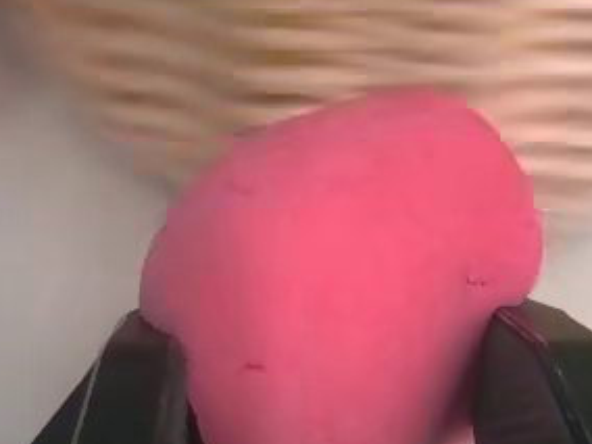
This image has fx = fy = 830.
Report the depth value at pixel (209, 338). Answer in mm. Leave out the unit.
74
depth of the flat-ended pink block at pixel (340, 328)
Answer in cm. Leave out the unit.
7.6
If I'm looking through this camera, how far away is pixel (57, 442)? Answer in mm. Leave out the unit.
65
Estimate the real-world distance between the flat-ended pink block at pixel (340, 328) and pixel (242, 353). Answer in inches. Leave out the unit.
0.4
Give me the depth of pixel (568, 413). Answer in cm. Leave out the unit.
6.7
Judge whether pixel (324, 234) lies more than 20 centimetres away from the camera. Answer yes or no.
no
